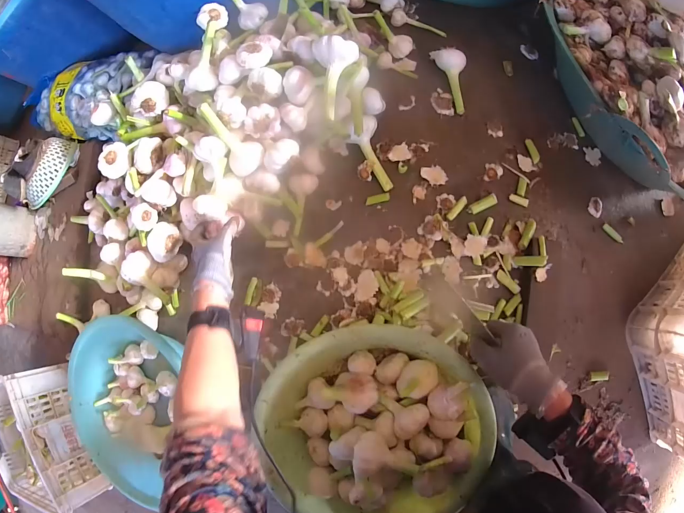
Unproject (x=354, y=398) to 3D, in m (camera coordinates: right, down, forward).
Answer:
(0.022, 0.201, 0.442)

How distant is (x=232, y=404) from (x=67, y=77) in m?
0.931

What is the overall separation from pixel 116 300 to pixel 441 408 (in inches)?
28.89

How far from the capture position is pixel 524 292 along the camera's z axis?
1.574 ft

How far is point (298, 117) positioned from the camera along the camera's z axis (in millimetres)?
477

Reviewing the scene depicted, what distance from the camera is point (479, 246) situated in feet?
1.661

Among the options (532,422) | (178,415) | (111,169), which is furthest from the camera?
(111,169)

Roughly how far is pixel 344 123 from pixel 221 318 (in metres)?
0.339

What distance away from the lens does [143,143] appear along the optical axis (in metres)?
0.482

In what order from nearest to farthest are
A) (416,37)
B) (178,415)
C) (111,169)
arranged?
1. (178,415)
2. (111,169)
3. (416,37)

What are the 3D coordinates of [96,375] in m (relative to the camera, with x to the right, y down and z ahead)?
(-0.525, 0.252, 0.533)

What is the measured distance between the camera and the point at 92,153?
661 millimetres

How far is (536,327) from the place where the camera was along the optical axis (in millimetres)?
467

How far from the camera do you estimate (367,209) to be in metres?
0.562

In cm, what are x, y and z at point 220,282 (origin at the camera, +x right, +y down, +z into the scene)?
(-16.6, 3.5, 43.4)

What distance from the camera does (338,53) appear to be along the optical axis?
414mm

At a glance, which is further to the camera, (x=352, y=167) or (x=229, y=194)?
(x=352, y=167)

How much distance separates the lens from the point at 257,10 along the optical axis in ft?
1.474

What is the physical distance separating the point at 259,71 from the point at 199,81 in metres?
0.113

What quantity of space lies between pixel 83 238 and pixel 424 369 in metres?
0.818

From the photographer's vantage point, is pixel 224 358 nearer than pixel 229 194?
Yes

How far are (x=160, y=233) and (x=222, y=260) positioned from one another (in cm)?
16.5

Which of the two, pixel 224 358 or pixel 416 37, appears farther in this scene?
pixel 416 37
